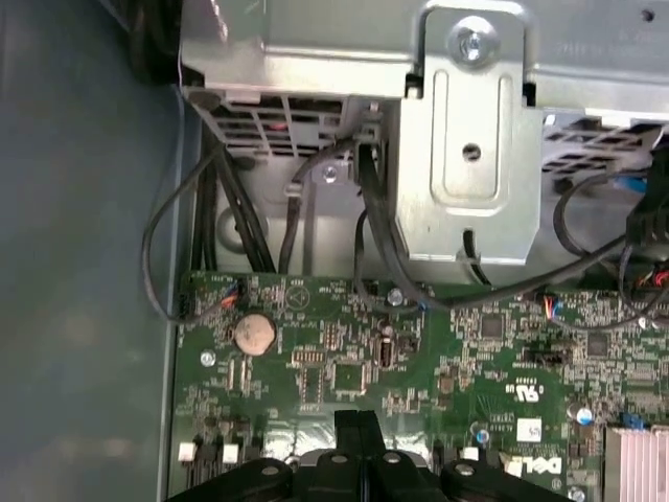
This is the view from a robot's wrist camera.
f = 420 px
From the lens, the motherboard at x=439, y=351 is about 21.5 centimetres away.
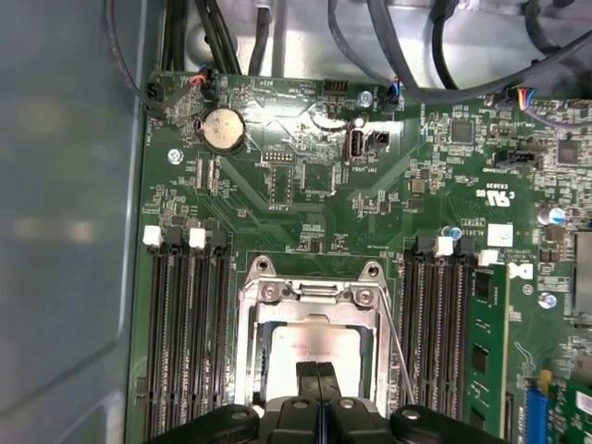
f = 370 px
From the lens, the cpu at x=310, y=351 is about 17.5 centimetres away.
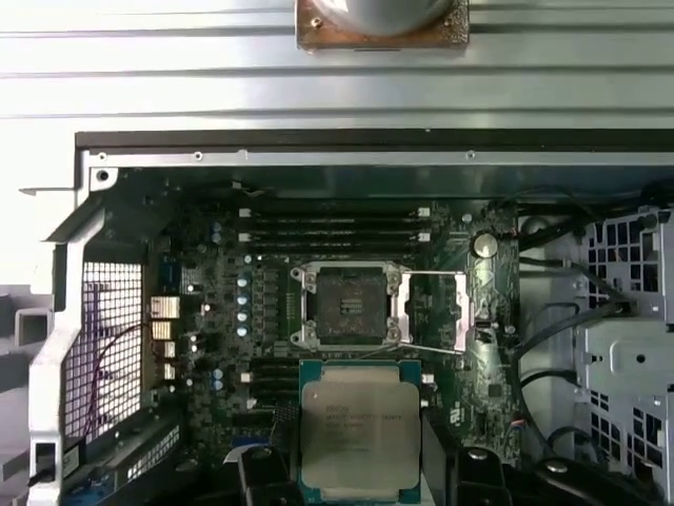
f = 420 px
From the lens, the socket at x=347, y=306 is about 35.4 centimetres away.
